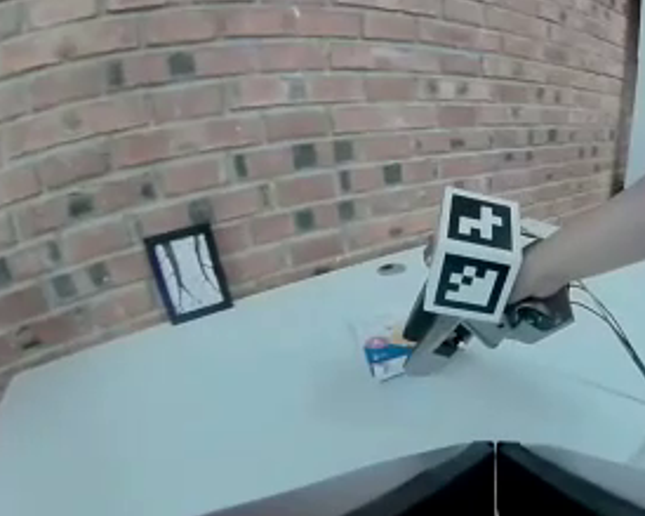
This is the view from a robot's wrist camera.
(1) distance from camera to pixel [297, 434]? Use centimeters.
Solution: 38.4 centimeters
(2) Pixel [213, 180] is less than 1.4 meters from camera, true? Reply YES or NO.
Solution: YES
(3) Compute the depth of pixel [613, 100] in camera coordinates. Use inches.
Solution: 35.0 inches
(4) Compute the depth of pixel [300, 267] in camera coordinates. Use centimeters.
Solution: 74.3 centimeters
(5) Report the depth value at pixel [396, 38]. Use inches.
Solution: 25.5 inches
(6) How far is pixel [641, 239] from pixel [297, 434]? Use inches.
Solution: 15.4 inches
